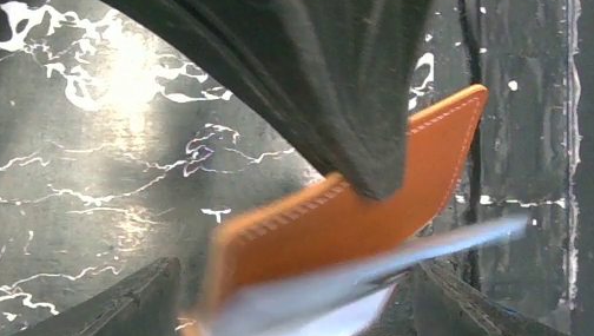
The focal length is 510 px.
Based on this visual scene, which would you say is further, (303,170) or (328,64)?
(303,170)

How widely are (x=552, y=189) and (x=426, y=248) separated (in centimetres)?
23.0

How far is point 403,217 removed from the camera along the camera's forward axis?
0.481 ft

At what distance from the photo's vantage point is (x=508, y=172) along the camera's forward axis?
0.330 meters

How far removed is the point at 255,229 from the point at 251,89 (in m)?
0.030

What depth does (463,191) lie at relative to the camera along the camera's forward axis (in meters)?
0.329

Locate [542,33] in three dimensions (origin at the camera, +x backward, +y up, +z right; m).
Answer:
(-0.343, 0.089, 0.163)

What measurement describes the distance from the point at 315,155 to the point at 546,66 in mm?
280

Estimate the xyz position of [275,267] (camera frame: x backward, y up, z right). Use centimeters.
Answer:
(-11.9, -2.3, -0.5)

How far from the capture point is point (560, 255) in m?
0.328

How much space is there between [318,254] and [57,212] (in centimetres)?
20.4

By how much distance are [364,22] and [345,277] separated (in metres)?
0.064

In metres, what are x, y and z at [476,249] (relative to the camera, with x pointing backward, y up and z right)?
(-0.323, -0.052, 0.116)

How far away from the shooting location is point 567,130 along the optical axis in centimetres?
33.8

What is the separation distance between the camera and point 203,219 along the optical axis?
29.1cm

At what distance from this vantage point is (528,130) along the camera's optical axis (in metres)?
0.335

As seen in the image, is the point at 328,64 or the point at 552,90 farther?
the point at 552,90

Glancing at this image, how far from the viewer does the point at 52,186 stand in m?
0.279

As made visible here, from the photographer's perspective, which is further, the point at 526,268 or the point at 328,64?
the point at 526,268

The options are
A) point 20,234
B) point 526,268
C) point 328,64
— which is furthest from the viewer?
point 526,268

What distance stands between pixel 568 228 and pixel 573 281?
35 millimetres

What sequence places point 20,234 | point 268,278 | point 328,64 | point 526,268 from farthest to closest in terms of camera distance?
point 526,268, point 20,234, point 268,278, point 328,64

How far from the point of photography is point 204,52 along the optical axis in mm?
97
